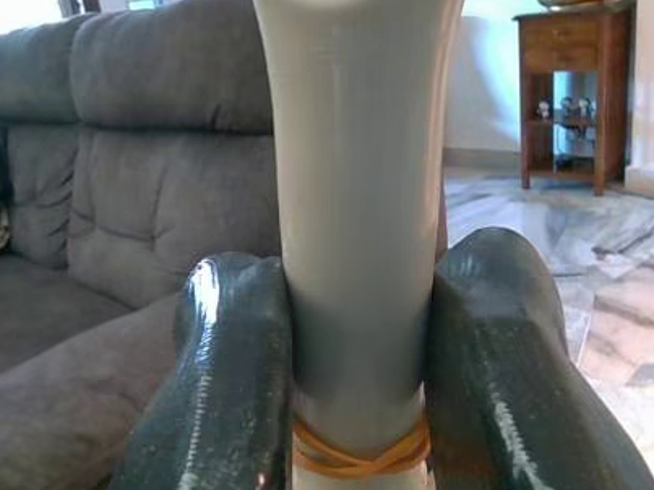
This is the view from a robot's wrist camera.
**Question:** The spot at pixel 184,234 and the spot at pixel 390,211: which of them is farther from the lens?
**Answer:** spot at pixel 184,234

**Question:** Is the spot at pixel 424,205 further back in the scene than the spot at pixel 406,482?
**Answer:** no

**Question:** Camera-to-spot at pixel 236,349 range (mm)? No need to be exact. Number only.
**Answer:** 74

